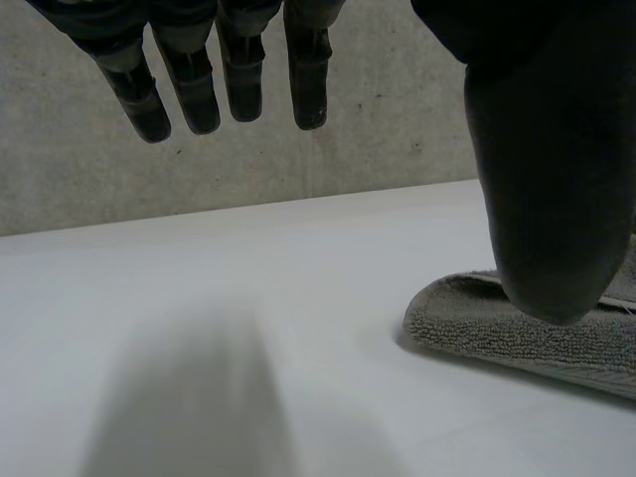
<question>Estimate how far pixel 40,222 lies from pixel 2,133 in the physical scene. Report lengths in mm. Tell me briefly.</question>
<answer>Straight-line distance, pixel 2,133 to pixel 40,222: 131 millimeters.</answer>
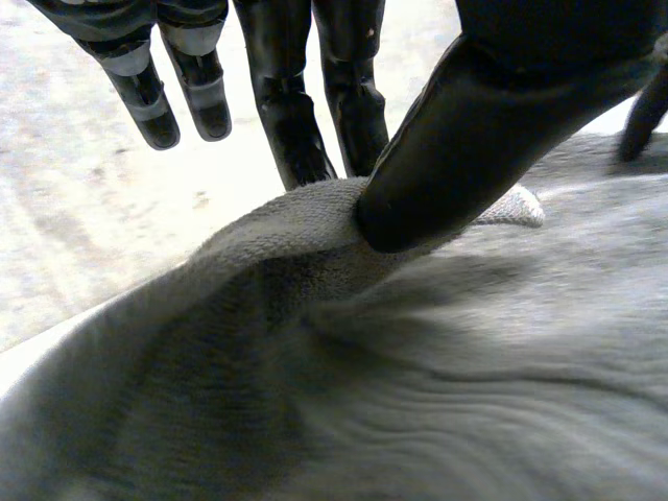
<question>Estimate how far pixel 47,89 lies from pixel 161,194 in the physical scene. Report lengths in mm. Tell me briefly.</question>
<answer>Straight-line distance, pixel 161,194 to pixel 47,89: 172 millimeters.</answer>
